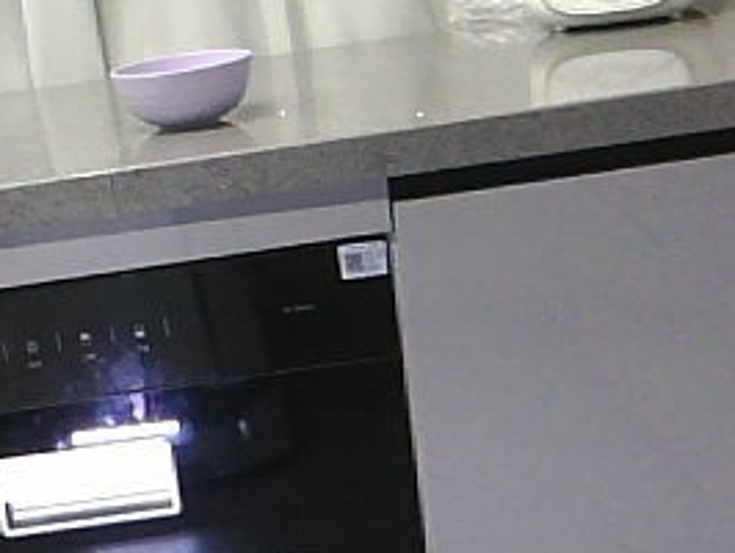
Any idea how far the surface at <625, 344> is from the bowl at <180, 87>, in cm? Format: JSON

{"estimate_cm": 45.9}

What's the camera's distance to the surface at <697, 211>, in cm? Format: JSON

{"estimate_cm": 119.0}

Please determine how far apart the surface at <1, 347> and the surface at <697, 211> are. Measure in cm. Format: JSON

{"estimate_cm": 60.1}

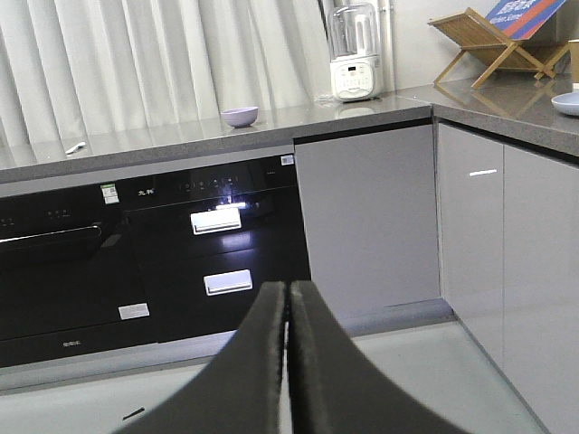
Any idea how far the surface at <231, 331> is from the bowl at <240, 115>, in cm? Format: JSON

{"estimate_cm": 77.9}

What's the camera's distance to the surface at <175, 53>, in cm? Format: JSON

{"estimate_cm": 193.5}

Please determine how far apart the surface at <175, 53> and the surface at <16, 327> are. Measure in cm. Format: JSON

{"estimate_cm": 121.8}

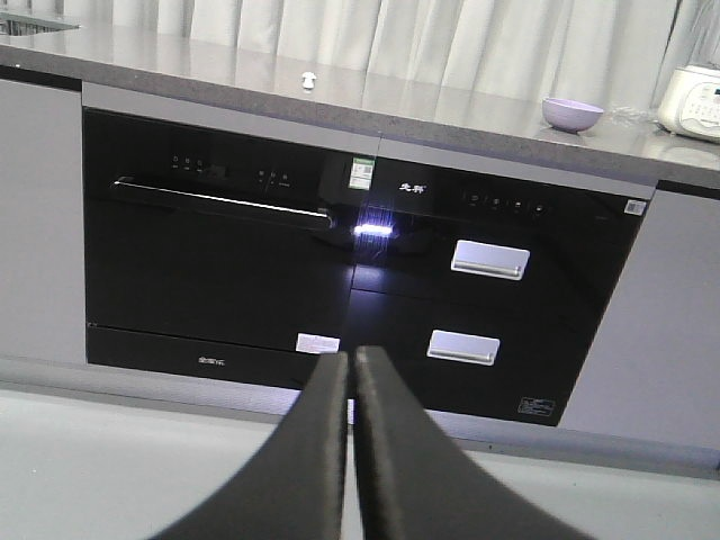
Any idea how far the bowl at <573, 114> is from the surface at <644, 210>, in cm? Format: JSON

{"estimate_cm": 25.1}

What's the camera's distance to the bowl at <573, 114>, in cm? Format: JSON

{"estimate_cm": 119.7}

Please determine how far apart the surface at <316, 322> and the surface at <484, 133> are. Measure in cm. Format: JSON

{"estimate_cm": 55.4}

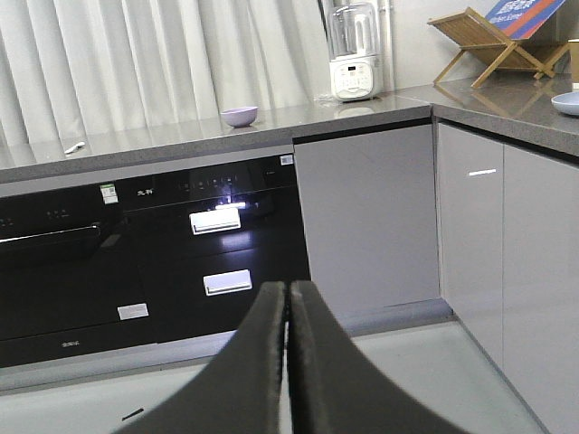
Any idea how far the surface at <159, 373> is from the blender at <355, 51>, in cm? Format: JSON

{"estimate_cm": 144.7}

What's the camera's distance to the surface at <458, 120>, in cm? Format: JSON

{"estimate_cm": 125.0}

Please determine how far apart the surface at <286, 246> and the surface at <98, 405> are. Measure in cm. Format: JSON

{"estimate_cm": 83.1}

